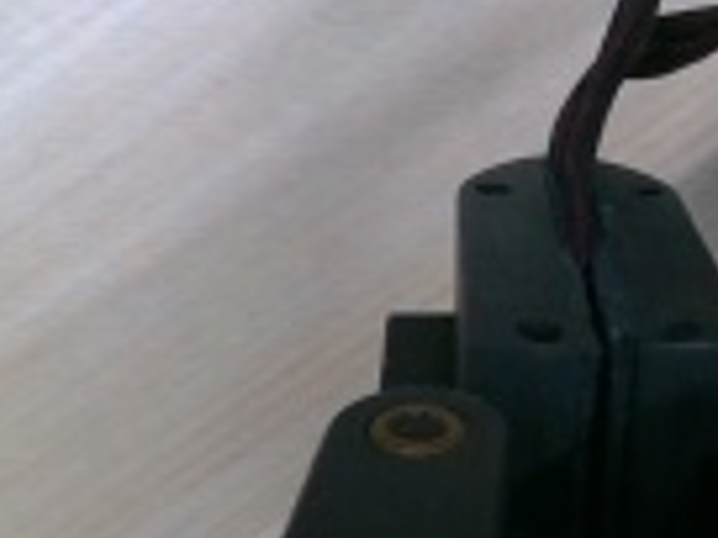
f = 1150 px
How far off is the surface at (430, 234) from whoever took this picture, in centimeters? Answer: 13.8 cm
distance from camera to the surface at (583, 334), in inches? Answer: 3.4 in
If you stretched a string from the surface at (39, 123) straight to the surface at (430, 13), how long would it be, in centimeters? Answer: 4.9 cm
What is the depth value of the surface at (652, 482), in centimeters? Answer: 8.5 cm
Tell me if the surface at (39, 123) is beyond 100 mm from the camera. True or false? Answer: true
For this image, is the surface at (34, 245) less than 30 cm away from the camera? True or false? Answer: true
